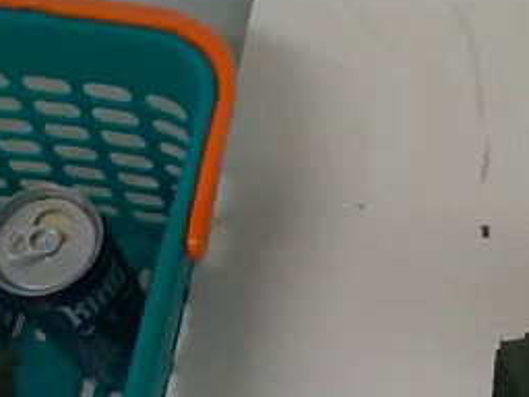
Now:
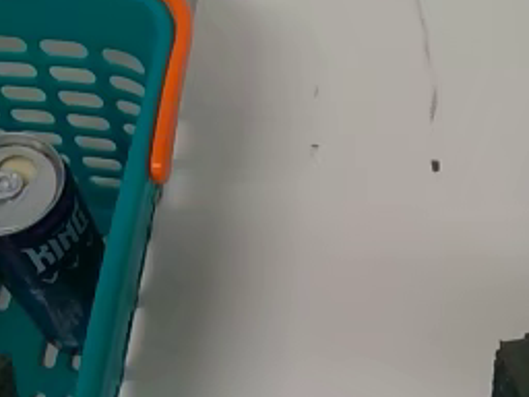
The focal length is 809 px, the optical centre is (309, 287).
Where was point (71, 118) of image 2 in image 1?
[113, 156]
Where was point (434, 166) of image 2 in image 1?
[484, 231]
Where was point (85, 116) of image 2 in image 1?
[128, 155]
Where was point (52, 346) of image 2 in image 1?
[89, 382]
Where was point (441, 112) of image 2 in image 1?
[493, 171]
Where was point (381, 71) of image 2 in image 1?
[432, 124]
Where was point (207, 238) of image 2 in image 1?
[246, 301]
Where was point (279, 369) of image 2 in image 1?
out of view
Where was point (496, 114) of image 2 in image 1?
out of view
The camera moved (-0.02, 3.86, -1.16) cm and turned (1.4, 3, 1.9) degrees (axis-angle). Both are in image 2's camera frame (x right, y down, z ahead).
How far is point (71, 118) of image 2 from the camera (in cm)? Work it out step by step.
Match in image 1: (113, 156)
Lens distortion: small
With the camera's turn undone = (113, 156) rotated by (-1.4, -3, -1.9) degrees = (64, 182)
Shift in y = 182 - 118 = 64 px
Pixels from centre = 182 - 287 = -105 px
Depth = (focal length × move down - pixels from centre × move ahead) / shift = (809 × 3.86 - (-105) × (-1.16)) / 64 = (3122.74 - 121.8) / 64 = 3000.94 / 64 = 46.9 cm
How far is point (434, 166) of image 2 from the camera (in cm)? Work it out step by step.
Match in image 1: (484, 231)
Lens distortion: small
With the camera's turn undone = (484, 231) rotated by (-1.4, -3, -1.9) degrees = (438, 246)
Shift in y = 246 - 166 = 80 px
Pixels from centre = 246 - 287 = -41 px
Depth = (focal length × move down - pixels from centre × move ahead) / shift = (809 × 3.86 - (-41) × (-1.16)) / 80 = (3122.74 - 47.56) / 80 = 3075.18 / 80 = 38.4 cm
